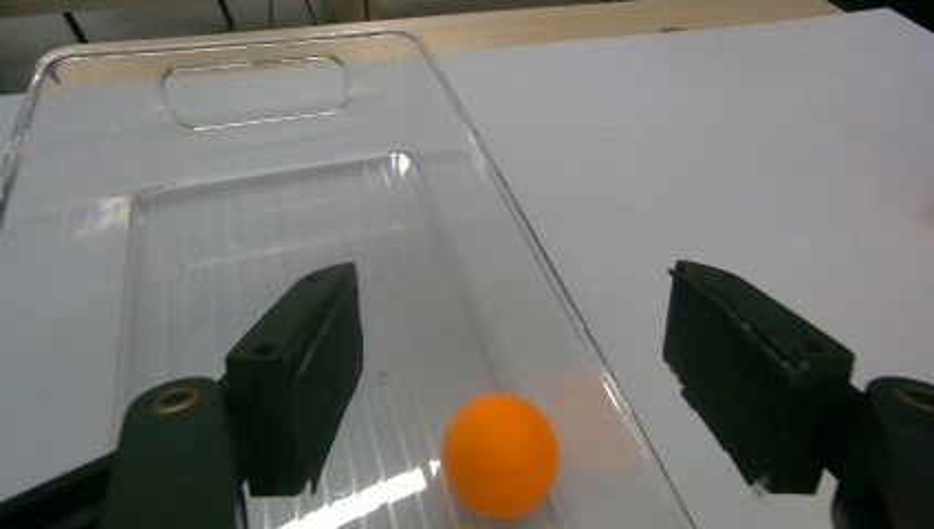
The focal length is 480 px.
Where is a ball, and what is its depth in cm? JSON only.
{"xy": [498, 455], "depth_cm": 14.8}
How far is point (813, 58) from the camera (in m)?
0.422
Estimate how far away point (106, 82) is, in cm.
20.4
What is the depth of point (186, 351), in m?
0.201
